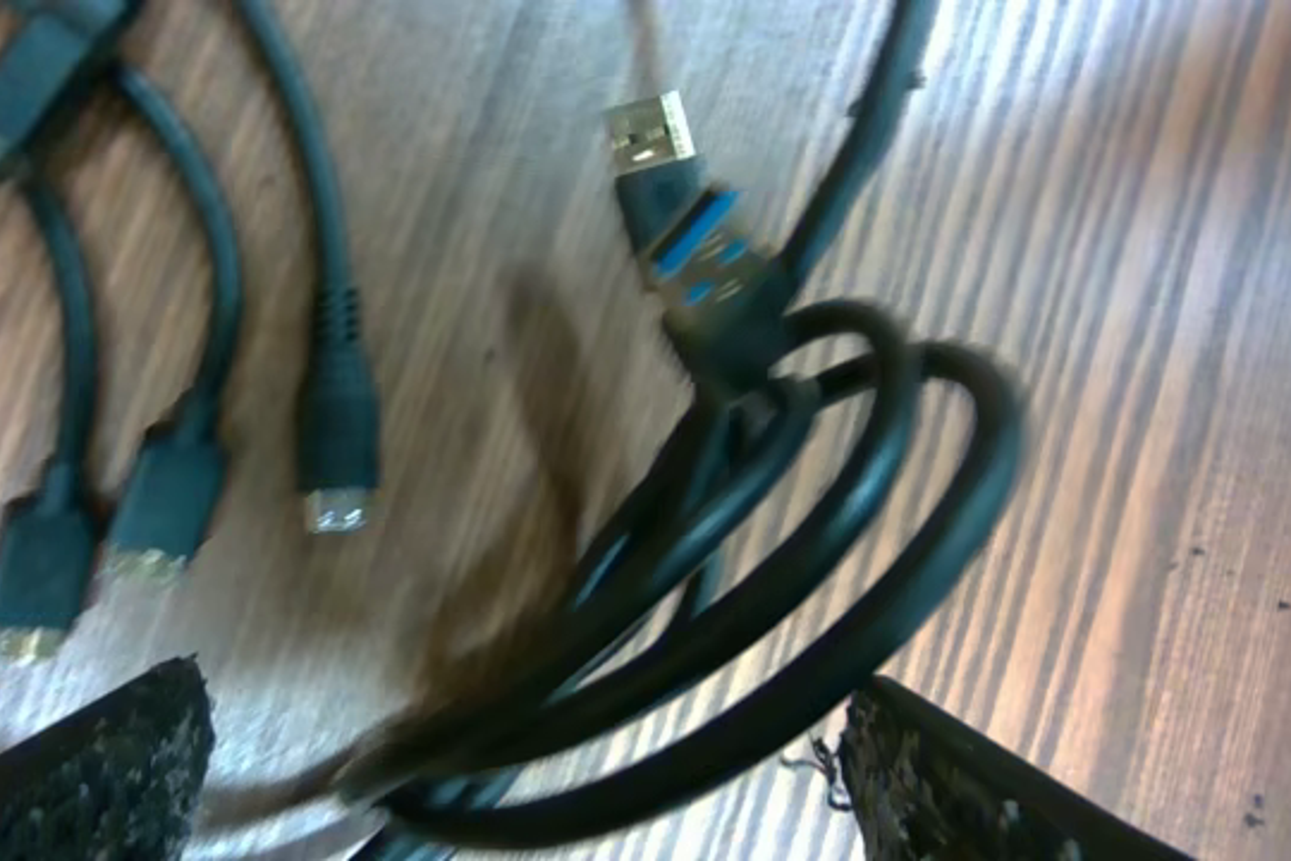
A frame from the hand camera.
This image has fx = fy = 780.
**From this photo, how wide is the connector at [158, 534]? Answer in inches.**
0.6 inches

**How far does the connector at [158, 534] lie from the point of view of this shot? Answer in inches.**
5.3 inches

